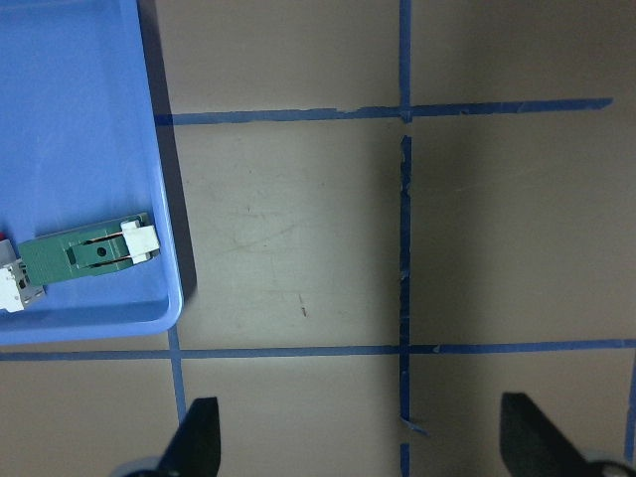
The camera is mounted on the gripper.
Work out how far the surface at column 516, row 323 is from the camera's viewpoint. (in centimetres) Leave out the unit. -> 46.8
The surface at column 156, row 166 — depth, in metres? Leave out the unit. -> 0.415
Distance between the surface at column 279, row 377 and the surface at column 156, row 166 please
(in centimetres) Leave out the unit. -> 24.8
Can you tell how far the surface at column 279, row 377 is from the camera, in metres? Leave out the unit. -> 0.491
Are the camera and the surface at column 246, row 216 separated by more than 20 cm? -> Yes.
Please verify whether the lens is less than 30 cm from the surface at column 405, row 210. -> No.
